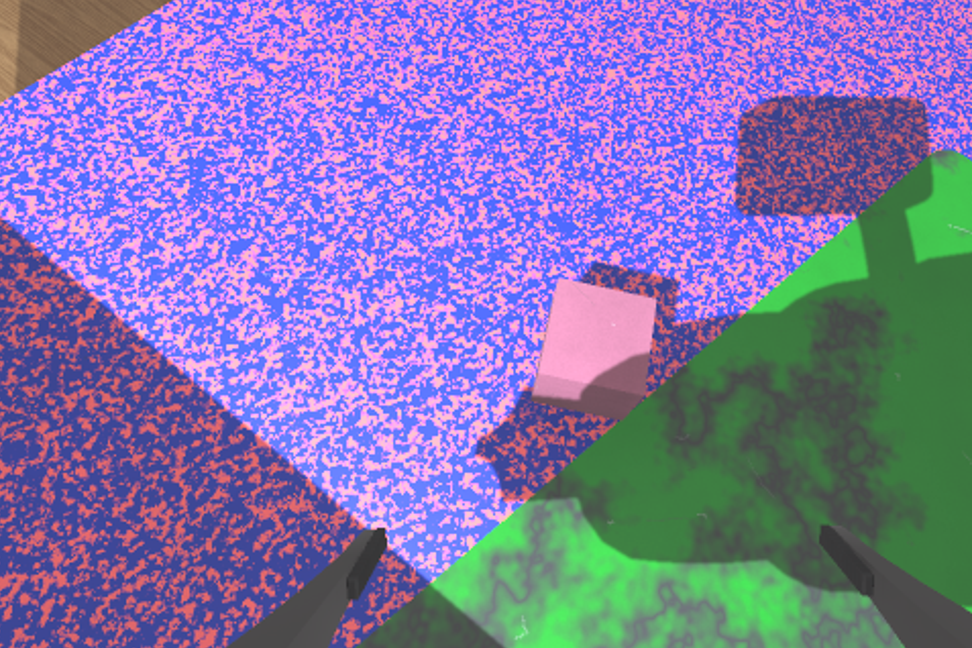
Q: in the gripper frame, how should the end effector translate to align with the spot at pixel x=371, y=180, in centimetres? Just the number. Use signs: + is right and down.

[-8.5, -9.1]

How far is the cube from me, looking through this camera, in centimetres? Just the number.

18.5

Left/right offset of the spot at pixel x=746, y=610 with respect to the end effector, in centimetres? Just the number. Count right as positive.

+4.8

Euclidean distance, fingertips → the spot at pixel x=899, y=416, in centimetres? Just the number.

14.0

